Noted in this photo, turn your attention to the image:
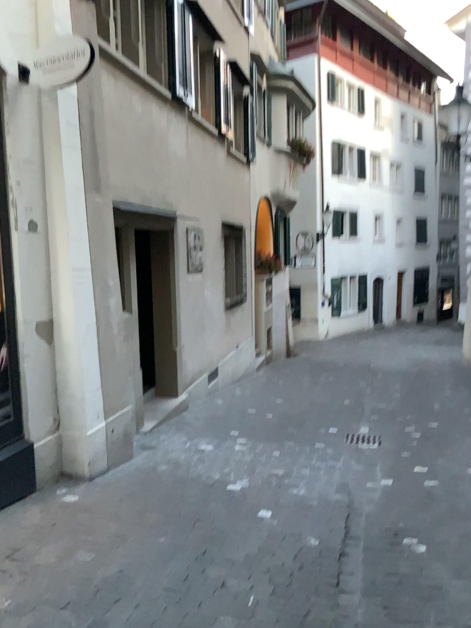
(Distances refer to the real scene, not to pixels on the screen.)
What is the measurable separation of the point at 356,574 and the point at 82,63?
10.4 ft

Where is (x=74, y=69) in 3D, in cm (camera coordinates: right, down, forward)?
(-94, -143, 341)

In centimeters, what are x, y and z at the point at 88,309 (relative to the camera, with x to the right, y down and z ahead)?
(-104, -3, 410)

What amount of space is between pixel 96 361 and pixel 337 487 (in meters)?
1.95

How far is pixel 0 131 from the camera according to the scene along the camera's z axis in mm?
3526

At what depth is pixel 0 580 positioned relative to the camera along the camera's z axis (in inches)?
101

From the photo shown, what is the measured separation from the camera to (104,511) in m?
3.46

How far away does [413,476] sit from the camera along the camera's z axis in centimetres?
435

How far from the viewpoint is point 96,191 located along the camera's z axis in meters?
4.29

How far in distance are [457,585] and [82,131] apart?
11.8ft

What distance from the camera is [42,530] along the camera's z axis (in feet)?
10.3

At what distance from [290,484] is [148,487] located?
1018mm

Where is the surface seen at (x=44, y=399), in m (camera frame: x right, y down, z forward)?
(-1.30, 0.58, 3.94)

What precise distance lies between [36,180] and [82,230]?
0.44m

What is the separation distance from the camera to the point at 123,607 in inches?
93.6

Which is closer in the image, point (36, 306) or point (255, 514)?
point (255, 514)

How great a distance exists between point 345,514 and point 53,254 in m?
2.56

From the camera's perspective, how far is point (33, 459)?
3.79 meters

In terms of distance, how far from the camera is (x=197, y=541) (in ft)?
10.1
